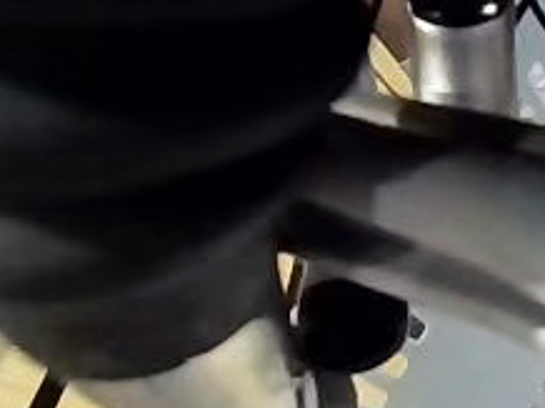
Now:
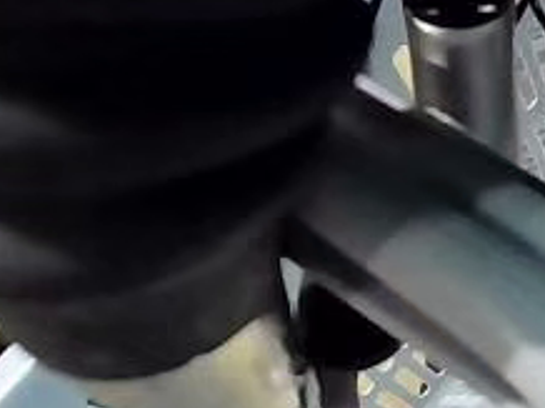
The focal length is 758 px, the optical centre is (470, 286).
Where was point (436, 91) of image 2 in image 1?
on the gripper
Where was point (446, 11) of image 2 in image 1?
on the gripper
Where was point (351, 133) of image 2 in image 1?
on the gripper
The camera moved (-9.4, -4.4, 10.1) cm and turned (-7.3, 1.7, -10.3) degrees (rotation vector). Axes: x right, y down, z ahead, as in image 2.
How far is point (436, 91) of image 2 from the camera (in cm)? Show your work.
Same point in image 1: it moves with the camera, so can't triangulate
Depth ≈ 11.8 cm
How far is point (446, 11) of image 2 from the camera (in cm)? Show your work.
Same point in image 1: it moves with the camera, so can't triangulate
Depth ≈ 10.4 cm
